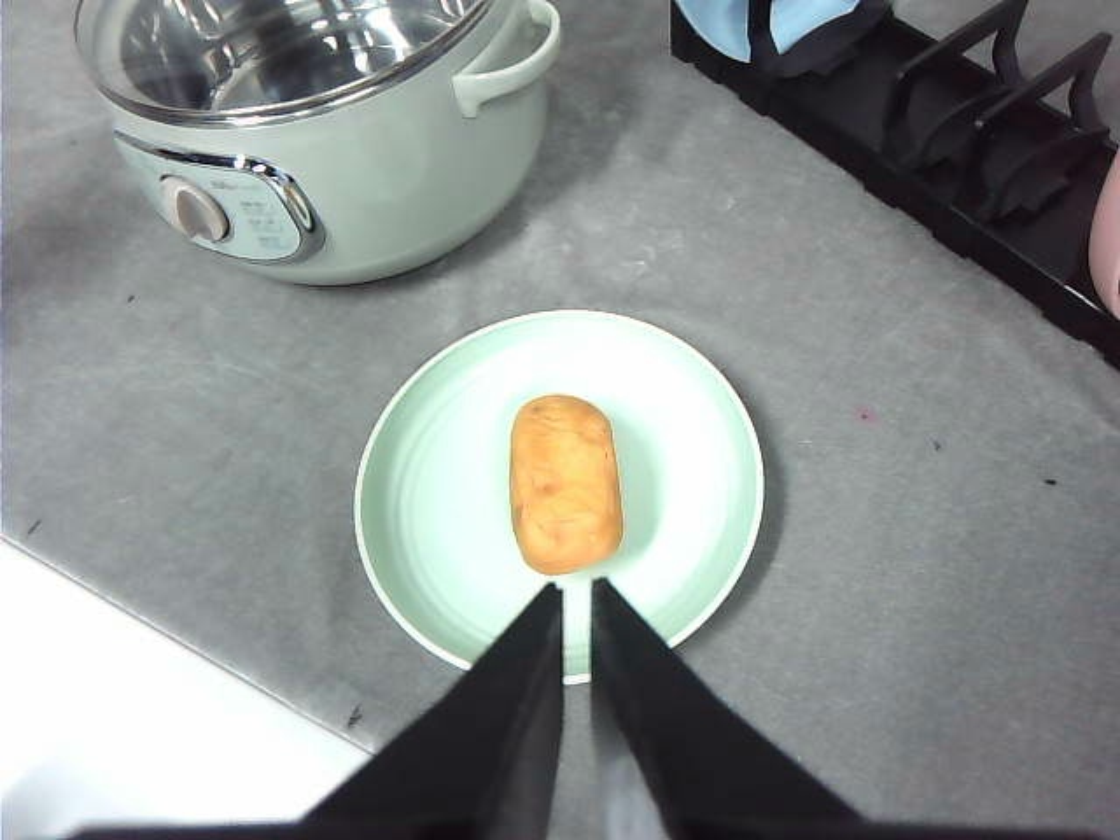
- the orange-brown potato overall length: 82 mm.
- estimated width of the orange-brown potato: 48 mm.
- sensor-to-pale mint-green round plate distance: 387 mm.
